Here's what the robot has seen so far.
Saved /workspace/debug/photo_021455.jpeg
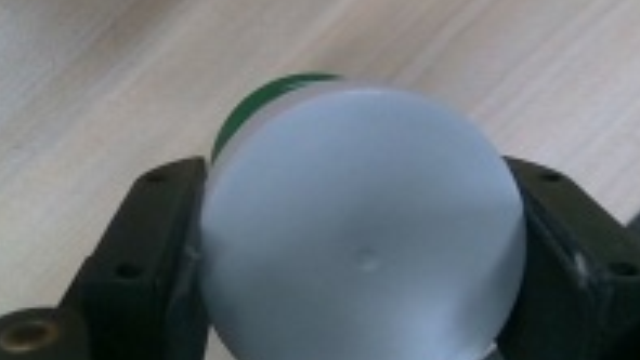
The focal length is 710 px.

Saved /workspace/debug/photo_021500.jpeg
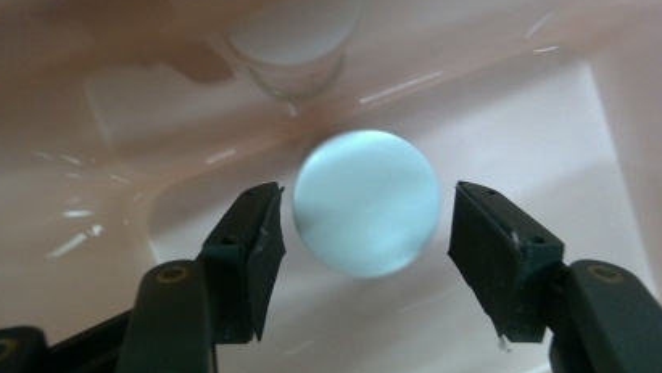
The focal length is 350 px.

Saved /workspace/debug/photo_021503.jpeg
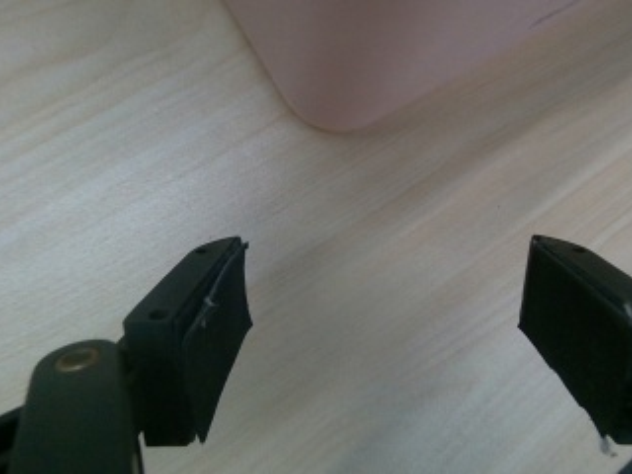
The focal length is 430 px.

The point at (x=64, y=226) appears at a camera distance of 0.142 m.
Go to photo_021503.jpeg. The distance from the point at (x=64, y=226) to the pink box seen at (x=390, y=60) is 0.128 m.
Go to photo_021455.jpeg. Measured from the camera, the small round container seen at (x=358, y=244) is 0.085 m away.
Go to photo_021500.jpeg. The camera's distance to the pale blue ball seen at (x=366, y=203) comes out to 0.093 m.
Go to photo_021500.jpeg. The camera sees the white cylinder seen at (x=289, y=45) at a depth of 0.140 m.
